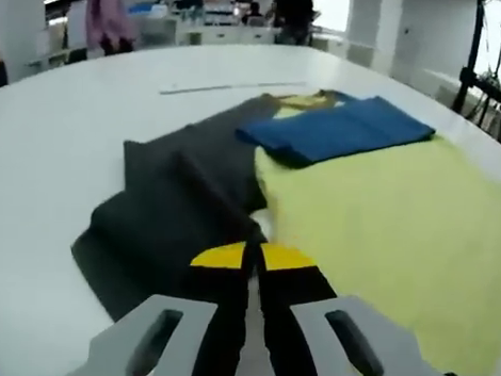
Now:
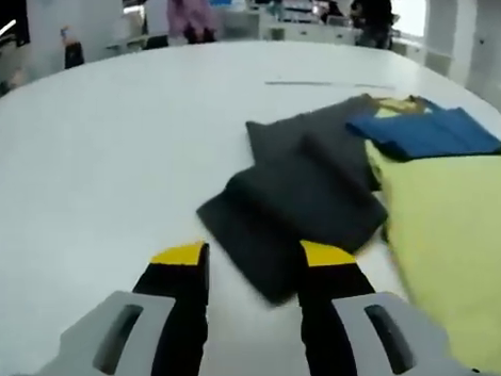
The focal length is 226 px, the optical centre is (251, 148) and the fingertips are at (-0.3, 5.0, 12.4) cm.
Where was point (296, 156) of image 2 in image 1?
[163, 177]
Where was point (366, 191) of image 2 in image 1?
[236, 214]
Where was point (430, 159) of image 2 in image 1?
[336, 159]
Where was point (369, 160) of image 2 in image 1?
[256, 171]
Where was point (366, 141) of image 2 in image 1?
[256, 148]
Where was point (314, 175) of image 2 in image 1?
[176, 200]
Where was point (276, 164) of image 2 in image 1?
[142, 189]
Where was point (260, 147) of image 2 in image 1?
[134, 169]
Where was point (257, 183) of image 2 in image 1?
[117, 215]
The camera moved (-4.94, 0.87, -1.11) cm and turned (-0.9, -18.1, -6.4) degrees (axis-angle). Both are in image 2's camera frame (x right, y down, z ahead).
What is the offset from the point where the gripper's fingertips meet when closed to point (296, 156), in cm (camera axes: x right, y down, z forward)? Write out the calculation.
Match in image 1: (163, 177)
Lens distortion: too large to triangulate
Estimated depth ≈ 17.4 cm
Right of the camera = (x − centre x) × depth ÷ focal length = (296 − 251) × 17.4 ÷ 226 = 3.5 cm
Down from the camera = (y − centre y) × depth ÷ focal length = (156 − 148) × 17.4 ÷ 226 = 0.6 cm
Offset = (right, down, depth) − fingertips = (3.5, 0.6, 17.4) − (-0.3, 5.0, 12.4) = (3.8, -4.4, 5.0) cm
Is that point where the fingertips would close? no
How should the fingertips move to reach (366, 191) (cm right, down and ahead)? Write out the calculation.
Match in image 1: (236, 214)
Lens distortion: too large to triangulate
Estimated depth ≈ 13.8 cm
Right of the camera ≈ 7.8 cm
Down from the camera ≈ 2.9 cm
Offset = (right, down, depth) − fingertips = (7.8, 2.9, 13.8) − (-0.3, 5.0, 12.4) = (8.1, -2.1, 1.4) cm
Is that point where the fingertips would close? no
